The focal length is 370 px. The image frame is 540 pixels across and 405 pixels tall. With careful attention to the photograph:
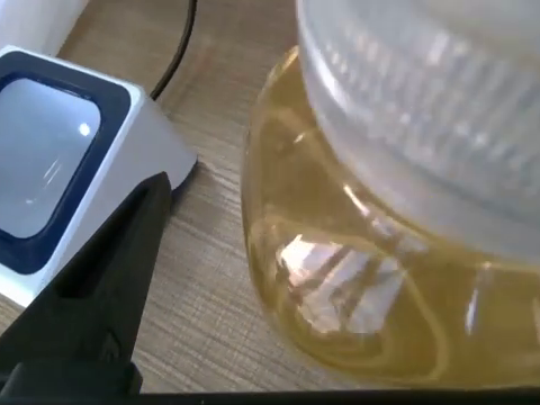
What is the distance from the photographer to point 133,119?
159 mm

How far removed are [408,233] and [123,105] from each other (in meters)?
0.146

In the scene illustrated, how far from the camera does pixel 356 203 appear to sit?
19.0 cm

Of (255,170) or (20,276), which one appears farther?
(255,170)

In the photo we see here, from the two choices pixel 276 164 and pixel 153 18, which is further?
pixel 153 18

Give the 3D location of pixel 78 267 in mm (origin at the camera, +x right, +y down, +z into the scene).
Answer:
(-42, 14, 83)

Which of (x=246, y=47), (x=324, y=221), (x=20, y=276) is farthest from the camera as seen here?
(x=246, y=47)

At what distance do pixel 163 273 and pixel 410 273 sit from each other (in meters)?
0.126

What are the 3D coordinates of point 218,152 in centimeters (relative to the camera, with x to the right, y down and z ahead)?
(-3.1, -3.1, 22.7)

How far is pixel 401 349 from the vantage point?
15.3 centimetres

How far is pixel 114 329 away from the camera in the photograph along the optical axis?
8.3cm

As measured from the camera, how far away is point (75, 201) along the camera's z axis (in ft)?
0.502

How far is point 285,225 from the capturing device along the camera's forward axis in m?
0.189

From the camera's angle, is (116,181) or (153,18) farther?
(153,18)

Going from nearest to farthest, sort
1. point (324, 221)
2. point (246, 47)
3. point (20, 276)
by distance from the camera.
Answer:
1. point (20, 276)
2. point (324, 221)
3. point (246, 47)

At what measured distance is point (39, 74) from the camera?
0.179m

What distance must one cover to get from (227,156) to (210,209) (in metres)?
0.035

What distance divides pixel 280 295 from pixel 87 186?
9.7 cm

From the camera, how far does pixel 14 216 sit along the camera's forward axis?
0.525 ft

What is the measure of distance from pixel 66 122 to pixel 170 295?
0.098 metres

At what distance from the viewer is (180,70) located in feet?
0.850

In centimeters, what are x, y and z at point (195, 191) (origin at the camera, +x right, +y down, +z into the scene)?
(-4.4, -0.6, 21.8)

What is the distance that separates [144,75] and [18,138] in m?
0.109
